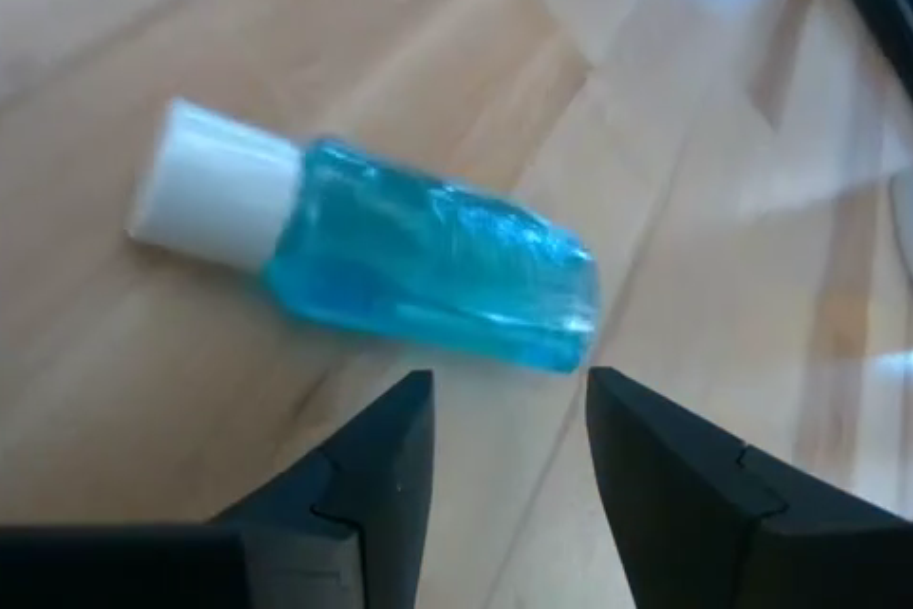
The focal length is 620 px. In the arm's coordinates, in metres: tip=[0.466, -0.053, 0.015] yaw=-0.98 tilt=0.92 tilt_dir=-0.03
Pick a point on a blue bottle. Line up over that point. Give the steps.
Blue bottle: pixel (391, 255)
Going straight down, the gripper lands at: (439, 398)
Error right in the image ≈ -0.026 m
Error up in the image ≈ 0.017 m
Image right, in the arm's axes = (cos(yaw), sin(yaw)) = (cos(-0.98), sin(-0.98)) = (0.557, -0.830)
Image up, in the arm's axes = (-sin(yaw), cos(yaw)) = (0.830, 0.557)
Move = error right × image right + error up × image up = -0.026 × (0.557, -0.830) + 0.017 × (0.830, 0.557) = (0.000, 0.031) m
New position = tip + move = (0.466, -0.053) + (0.000, 0.031) = (0.466, -0.022) m
Distance to move = √(0.000² + 0.031²) = 0.031 m
Already lined up (within 0.02 m)? 0.031 ≥ 0.02, so no
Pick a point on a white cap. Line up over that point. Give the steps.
White cap: pixel (219, 188)
Going straight down, the gripper lands at: (439, 398)
Error right in the image ≈ -0.053 m
Error up in the image ≈ 0.023 m
Image right, in the arm's axes = (cos(yaw), sin(yaw)) = (cos(-0.98), sin(-0.98)) = (0.557, -0.830)
Image up, in the arm's axes = (-sin(yaw), cos(yaw)) = (0.830, 0.557)
Move = error right × image right + error up × image up = -0.053 × (0.557, -0.830) + 0.023 × (0.830, 0.557) = (-0.010, 0.057) m
New position = tip + move = (0.466, -0.053) + (-0.010, 0.057) = (0.456, 0.004) m
Distance to move = √((-0.010)² + 0.057²) = 0.058 m
Already lined up (within 0.02 m)? 0.058 ≥ 0.02, so no
